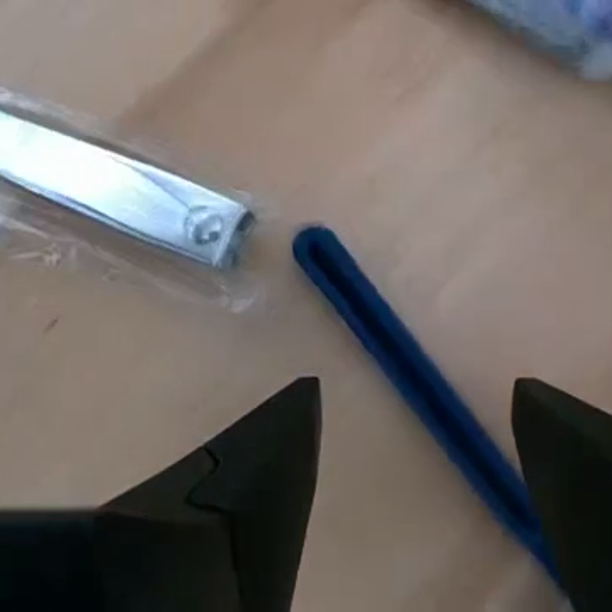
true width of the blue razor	1.0cm
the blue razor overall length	8.2cm
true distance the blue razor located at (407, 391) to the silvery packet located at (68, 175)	8.5cm
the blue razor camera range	12.3cm
